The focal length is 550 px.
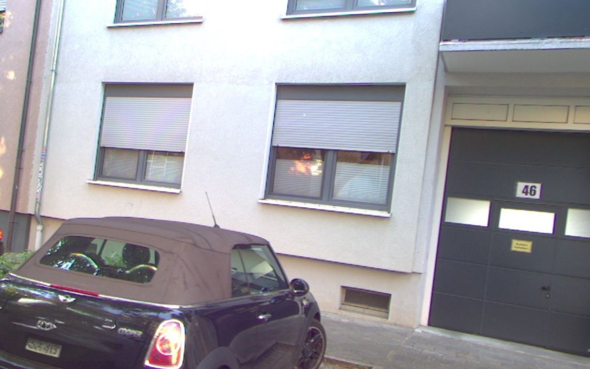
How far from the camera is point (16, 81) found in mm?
11350

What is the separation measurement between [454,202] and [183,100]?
499cm

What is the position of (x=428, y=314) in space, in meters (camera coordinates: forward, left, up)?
(8.68, -2.05, -1.95)

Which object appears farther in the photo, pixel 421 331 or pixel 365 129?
pixel 365 129

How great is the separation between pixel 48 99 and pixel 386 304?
780 cm

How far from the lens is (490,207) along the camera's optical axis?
868 cm

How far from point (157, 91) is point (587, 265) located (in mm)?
7527

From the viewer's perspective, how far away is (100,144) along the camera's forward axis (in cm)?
1050

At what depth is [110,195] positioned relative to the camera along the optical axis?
1019 centimetres

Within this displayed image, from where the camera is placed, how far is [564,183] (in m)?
8.37

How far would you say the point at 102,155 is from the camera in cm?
1058

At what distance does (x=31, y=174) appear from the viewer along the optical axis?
10.9 meters

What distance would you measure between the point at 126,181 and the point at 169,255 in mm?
7480

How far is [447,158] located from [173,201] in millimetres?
4653

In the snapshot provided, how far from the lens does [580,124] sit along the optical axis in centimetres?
826

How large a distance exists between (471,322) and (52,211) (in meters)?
8.06

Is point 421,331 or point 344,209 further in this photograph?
point 344,209

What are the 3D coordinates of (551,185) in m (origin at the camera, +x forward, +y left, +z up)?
(8.42, -3.66, -0.03)

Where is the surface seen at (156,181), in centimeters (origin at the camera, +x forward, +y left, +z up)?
(1007, 262, 6)

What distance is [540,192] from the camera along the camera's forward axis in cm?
849
